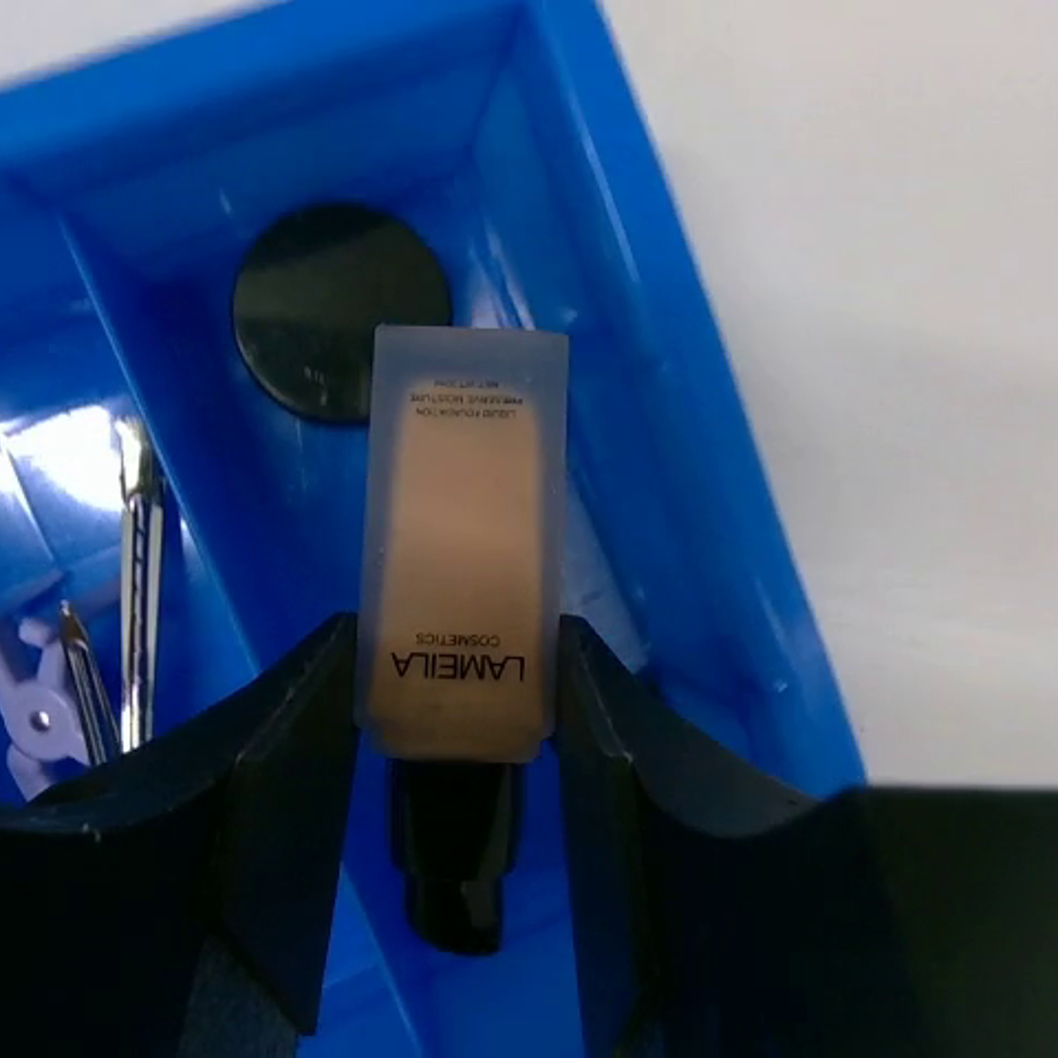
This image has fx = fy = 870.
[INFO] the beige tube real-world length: 2.7 in
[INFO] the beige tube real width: 1.2 in
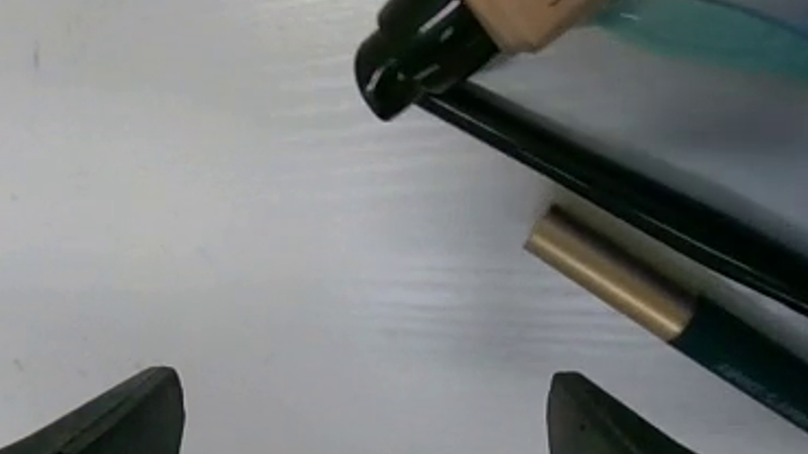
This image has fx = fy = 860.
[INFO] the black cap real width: 0.8 in
